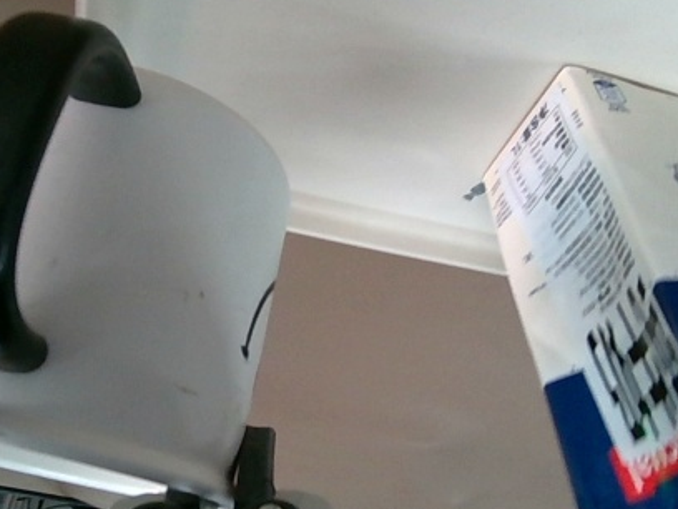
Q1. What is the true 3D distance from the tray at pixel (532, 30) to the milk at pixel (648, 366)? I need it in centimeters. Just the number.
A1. 13.3

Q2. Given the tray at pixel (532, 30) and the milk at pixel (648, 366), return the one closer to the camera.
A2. milk

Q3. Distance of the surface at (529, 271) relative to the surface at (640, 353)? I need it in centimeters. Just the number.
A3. 6.8

